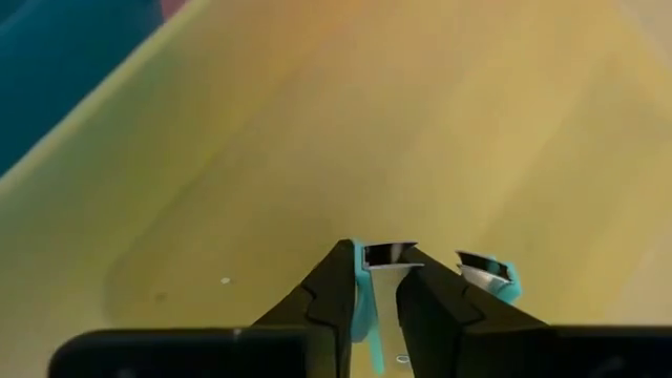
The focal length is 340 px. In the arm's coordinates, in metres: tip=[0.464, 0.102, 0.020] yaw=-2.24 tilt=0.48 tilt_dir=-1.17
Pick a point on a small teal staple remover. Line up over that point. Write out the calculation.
Small teal staple remover: pixel (360, 286)
Going straight down, the gripper lands at: (370, 252)
Gap right in the picture ≈ -0.009 m
Gap up in the picture ≈ -0.007 m
Picture right, in the arm's axes = (cos(yaw), sin(yaw)) = (cos(-2.24), sin(-2.24)) = (-0.620, -0.784)
Picture up, in the arm's axes = (-sin(yaw), cos(yaw)) = (0.784, -0.620)
Move = gap right × picture right + gap up × picture up = -0.009 × (-0.620, -0.784) + (-0.007) × (0.784, -0.620) = (0.000, 0.011) m
Goal = tip + move = (0.464, 0.102) + (0.000, 0.011) = (0.464, 0.113) m
Length of the move = √(0.000² + 0.011²) = 0.011 m
Lined up before moving (within 0.02 m)? 0.011 < 0.02, so yes
